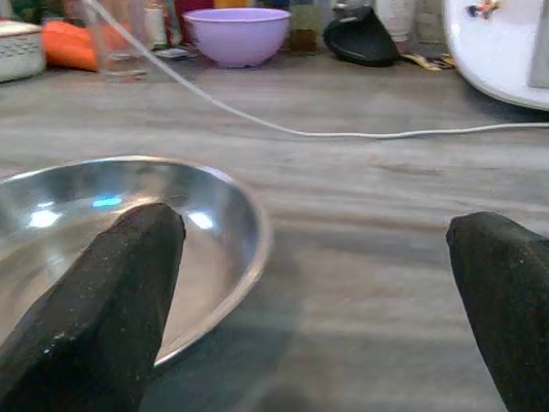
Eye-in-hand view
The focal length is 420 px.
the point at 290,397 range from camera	0.14 meters
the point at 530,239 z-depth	0.08 meters
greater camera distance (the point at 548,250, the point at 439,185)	The point at 439,185
